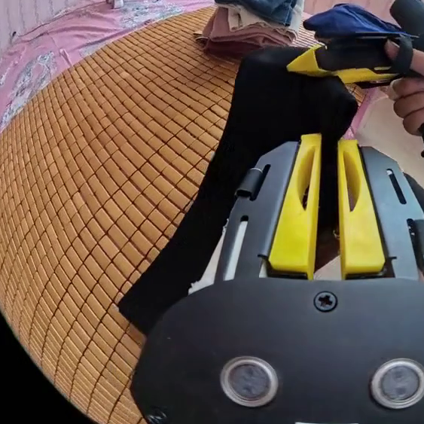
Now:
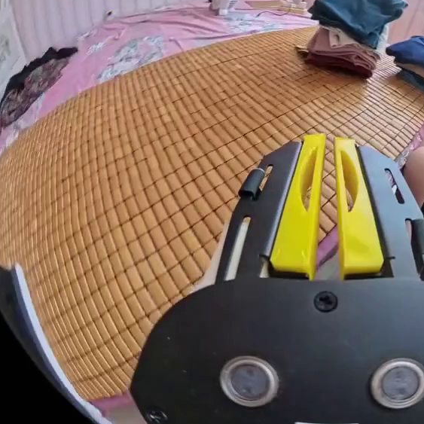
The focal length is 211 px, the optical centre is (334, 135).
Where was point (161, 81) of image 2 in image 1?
[48, 115]
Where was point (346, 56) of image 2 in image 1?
[252, 39]
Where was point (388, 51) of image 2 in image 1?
[306, 26]
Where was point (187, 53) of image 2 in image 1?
[73, 68]
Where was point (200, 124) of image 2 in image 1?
[85, 172]
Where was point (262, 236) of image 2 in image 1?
on the gripper
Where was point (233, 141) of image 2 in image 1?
[118, 191]
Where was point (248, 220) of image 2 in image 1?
on the gripper
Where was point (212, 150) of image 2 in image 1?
[99, 209]
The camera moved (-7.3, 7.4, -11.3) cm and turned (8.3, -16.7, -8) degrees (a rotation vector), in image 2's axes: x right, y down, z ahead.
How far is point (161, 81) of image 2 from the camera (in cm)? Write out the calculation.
Match in image 1: (48, 115)
Lens distortion: too large to triangulate
Estimated depth: about 51.4 cm
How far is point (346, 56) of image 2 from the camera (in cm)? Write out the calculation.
Match in image 1: (252, 39)
Lens distortion: too large to triangulate
Estimated depth: about 69.2 cm
